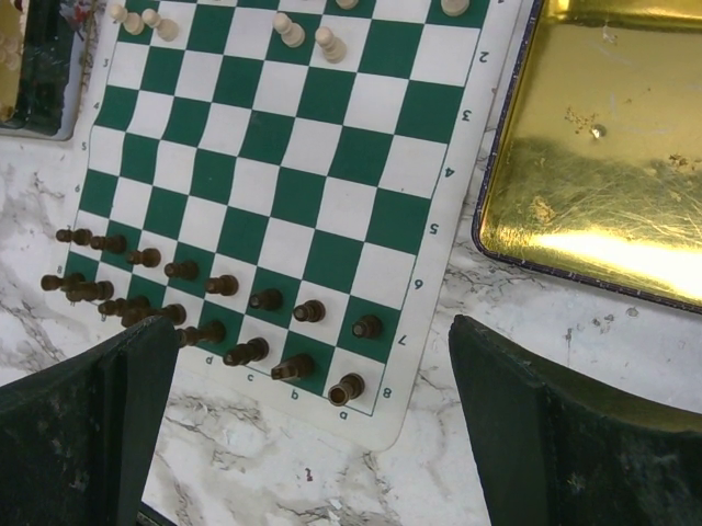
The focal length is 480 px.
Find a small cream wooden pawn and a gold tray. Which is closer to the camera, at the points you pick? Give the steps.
Small cream wooden pawn: pixel (332, 44), depth ≈ 31.6 cm
Gold tray: pixel (636, 192), depth ≈ 26.2 cm
Depths: 26.2 < 31.6
Closer: gold tray
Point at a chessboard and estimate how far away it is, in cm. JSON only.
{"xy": [278, 141], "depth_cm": 34.5}
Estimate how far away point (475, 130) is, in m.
0.296
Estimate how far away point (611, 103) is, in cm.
26.6
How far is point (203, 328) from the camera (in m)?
0.349
